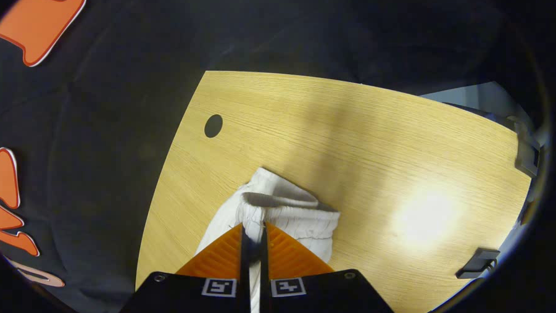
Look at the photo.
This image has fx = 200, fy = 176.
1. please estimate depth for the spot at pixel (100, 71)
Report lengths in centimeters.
Around 19.9 centimeters.
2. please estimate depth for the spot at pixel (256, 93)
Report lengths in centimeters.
Around 36.1 centimeters.
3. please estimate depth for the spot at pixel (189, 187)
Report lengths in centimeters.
Around 38.2 centimeters.
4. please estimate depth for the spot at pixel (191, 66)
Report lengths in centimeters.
Around 39.5 centimeters.
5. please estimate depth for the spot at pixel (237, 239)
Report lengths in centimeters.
Around 11.5 centimeters.
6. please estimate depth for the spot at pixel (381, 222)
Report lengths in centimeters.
Around 21.3 centimeters.
